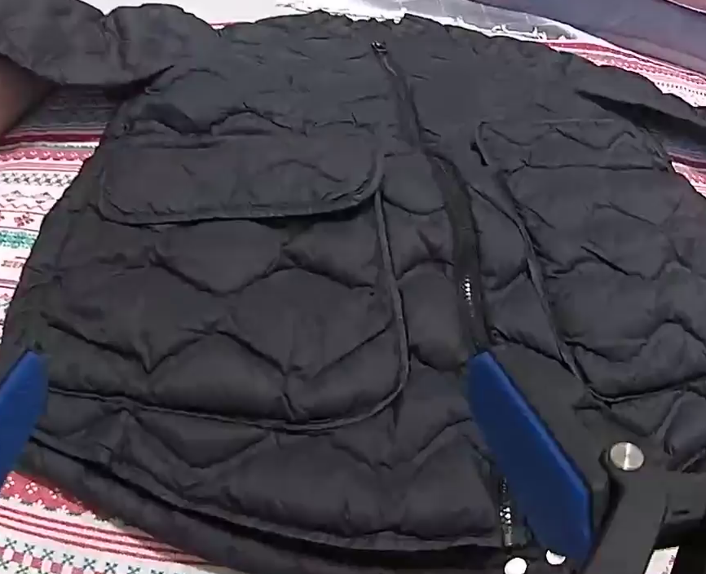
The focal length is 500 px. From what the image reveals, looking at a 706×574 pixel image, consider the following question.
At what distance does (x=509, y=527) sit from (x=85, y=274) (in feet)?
0.89

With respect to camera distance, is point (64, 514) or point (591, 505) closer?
point (591, 505)

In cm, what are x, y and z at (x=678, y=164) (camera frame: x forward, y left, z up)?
(45.5, -36.2, 11.5)

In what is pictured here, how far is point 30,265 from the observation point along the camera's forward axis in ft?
0.90

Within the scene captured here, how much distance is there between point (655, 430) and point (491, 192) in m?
0.21

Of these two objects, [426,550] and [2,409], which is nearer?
[2,409]

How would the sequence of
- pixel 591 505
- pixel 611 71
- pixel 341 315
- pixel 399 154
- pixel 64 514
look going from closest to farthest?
1. pixel 591 505
2. pixel 64 514
3. pixel 341 315
4. pixel 399 154
5. pixel 611 71

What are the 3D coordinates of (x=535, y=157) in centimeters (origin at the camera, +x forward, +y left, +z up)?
(39.8, -15.7, 10.3)

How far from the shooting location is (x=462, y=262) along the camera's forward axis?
1.030 feet

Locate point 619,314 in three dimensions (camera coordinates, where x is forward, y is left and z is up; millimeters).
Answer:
(294, -173, -23)

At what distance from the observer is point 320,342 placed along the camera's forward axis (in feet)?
0.87

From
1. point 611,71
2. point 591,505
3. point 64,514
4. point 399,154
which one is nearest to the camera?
point 591,505

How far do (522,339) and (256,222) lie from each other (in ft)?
0.59

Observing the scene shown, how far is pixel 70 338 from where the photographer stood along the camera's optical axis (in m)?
0.24

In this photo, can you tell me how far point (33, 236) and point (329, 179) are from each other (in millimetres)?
221

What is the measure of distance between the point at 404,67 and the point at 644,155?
0.27 metres

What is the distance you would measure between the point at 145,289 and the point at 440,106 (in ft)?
1.04

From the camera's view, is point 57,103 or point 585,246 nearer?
point 585,246

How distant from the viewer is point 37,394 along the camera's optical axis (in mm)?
93

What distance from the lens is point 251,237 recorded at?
30.8cm

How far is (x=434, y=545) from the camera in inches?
7.88

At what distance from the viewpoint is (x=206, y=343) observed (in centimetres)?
25.4

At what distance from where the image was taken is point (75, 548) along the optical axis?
0.20m
